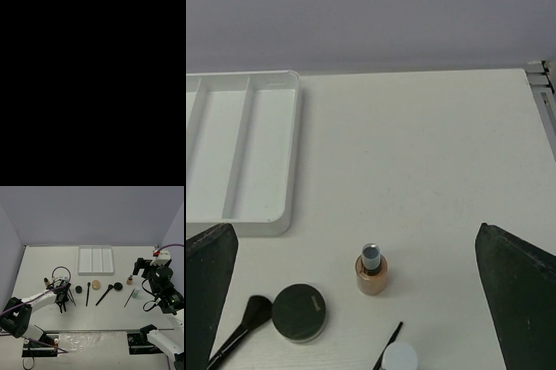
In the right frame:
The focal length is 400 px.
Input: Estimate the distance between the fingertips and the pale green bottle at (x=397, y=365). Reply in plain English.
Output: Distance from the fingertips to the pale green bottle at (x=397, y=365): 23.7 cm.
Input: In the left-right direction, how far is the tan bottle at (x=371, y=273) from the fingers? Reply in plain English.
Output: To line the gripper up with the tan bottle at (x=371, y=273), it needs to move 1.9 cm right.
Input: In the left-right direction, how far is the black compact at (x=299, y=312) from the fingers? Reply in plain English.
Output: Measured left/right from the fingertips, the black compact at (x=299, y=312) sits 6.1 cm left.
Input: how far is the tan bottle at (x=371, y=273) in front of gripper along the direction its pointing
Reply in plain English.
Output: Counting only the direction the gripper points, the tan bottle at (x=371, y=273) is ahead of the jaw tips by 12.7 cm.
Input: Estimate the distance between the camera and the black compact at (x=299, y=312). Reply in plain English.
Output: The camera sees the black compact at (x=299, y=312) at a depth of 45.4 cm.
